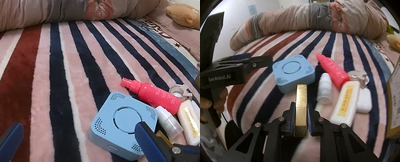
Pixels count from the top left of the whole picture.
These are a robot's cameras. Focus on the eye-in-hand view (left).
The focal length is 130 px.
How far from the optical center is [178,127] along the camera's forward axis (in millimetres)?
171

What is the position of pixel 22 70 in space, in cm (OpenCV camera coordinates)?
(-16.3, -2.3, 24.4)

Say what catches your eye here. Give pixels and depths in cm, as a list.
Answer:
- striped blanket (28, 76): 23.3 cm

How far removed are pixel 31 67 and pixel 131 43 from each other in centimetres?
30.5

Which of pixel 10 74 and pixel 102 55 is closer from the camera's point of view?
pixel 10 74

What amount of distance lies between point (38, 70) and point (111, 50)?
19.6cm

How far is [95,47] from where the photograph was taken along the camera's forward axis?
0.350 metres

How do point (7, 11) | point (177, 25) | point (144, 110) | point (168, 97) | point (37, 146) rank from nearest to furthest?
point (37, 146), point (144, 110), point (168, 97), point (7, 11), point (177, 25)

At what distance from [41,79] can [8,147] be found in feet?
0.586

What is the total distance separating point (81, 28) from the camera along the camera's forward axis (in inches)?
18.05

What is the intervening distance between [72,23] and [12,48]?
26.7cm

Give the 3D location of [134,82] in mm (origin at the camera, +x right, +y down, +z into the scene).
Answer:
(62, 3, 234)

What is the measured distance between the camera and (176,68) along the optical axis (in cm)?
33.1

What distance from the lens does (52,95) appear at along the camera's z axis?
207 mm

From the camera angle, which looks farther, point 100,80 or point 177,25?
point 177,25

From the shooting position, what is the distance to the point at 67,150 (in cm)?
14.4

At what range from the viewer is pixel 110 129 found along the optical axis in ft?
0.487

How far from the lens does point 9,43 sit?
1.094 feet
